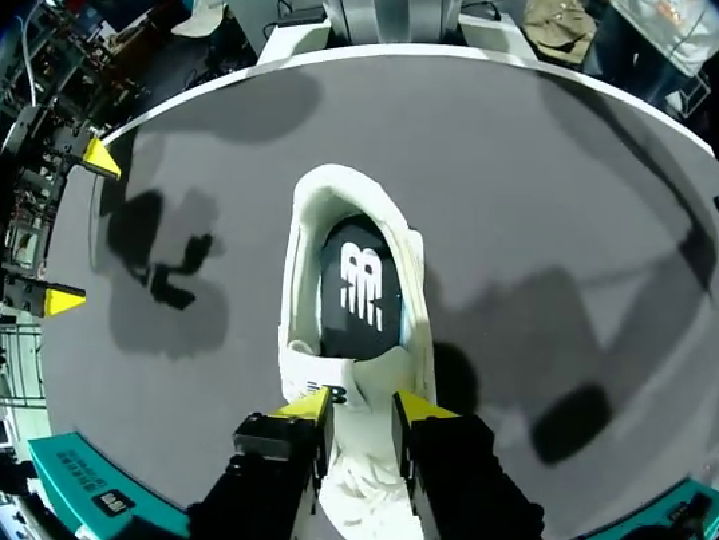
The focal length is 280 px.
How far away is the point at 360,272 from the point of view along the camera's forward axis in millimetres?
196

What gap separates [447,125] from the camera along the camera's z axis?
26.2cm

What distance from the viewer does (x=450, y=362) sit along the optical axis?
0.214m

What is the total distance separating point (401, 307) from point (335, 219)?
0.247 ft

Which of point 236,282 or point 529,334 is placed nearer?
point 529,334

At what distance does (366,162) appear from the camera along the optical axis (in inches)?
10.42

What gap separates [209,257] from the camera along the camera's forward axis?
27.2 cm

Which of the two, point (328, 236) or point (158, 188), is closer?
point (328, 236)

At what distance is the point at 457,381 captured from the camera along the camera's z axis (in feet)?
0.690

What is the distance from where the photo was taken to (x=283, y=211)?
26.8 centimetres

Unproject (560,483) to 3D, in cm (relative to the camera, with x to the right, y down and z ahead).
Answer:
(19.8, 20.9, 16.6)

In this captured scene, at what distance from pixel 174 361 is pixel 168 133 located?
1.143ft

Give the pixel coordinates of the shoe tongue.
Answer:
(358, 386)

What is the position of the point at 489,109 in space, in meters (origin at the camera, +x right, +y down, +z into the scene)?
(0.143, -0.186, 0.260)

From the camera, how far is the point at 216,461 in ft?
0.736

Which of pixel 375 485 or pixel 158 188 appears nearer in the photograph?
pixel 375 485

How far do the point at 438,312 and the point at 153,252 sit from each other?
0.339 m

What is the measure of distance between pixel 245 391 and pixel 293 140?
0.868ft
